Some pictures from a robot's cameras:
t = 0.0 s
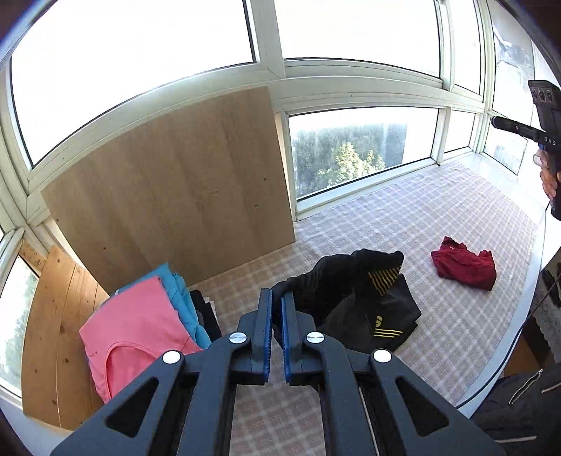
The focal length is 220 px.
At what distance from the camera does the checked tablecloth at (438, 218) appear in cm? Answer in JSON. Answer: {"answer_cm": 58.2}
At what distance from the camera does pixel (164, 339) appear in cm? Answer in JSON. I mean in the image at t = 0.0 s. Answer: {"answer_cm": 27.5}
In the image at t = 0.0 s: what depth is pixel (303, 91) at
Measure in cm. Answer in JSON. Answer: {"answer_cm": 41.7}
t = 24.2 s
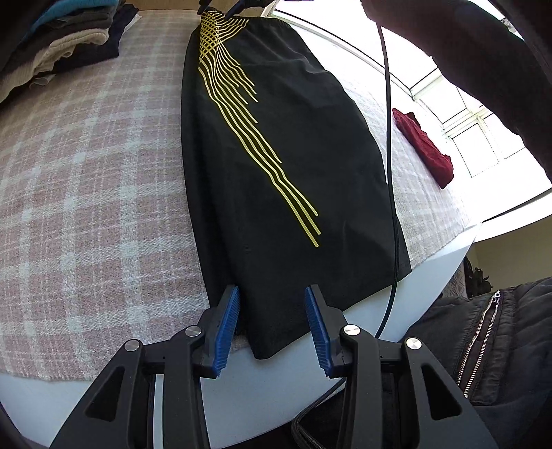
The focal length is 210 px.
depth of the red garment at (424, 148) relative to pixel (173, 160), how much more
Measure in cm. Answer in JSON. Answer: {"answer_cm": 24.9}
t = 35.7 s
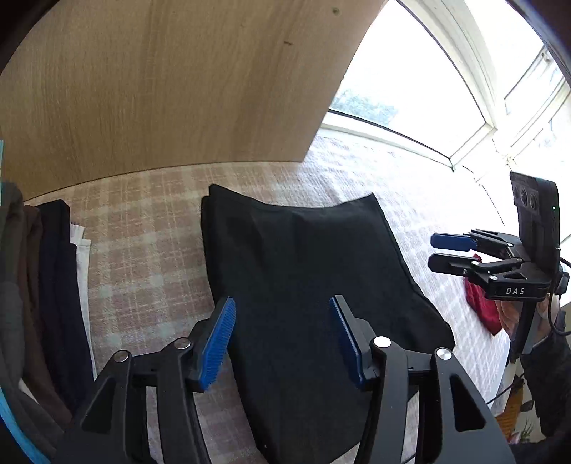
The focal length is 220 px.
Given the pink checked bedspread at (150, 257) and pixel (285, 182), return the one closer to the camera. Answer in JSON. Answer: {"answer": "pink checked bedspread at (150, 257)"}
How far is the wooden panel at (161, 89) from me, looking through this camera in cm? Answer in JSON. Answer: {"answer_cm": 14.5}
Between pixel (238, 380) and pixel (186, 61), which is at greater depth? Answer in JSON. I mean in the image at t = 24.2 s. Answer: {"answer": "pixel (186, 61)"}
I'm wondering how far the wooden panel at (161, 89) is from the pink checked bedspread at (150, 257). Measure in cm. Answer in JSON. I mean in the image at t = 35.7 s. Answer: {"answer_cm": 15.6}
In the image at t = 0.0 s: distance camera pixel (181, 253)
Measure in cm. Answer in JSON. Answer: {"answer_cm": 46.7}
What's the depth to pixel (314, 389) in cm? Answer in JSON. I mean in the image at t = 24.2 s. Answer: {"answer_cm": 13.1}
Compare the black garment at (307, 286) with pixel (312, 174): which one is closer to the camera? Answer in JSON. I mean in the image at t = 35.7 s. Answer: {"answer": "black garment at (307, 286)"}
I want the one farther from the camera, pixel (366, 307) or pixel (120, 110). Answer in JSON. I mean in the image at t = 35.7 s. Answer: {"answer": "pixel (366, 307)"}
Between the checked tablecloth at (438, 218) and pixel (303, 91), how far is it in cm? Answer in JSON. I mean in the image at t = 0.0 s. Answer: {"answer_cm": 58.0}
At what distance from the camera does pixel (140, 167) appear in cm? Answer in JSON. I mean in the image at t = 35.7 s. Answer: {"answer_cm": 19.7}
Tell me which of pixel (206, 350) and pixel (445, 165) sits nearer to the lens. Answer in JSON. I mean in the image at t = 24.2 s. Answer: {"answer": "pixel (206, 350)"}
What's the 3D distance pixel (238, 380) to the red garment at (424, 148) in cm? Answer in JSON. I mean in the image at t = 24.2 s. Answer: {"answer_cm": 55.6}
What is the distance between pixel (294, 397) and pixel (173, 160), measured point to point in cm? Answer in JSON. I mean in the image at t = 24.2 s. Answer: {"answer_cm": 19.5}
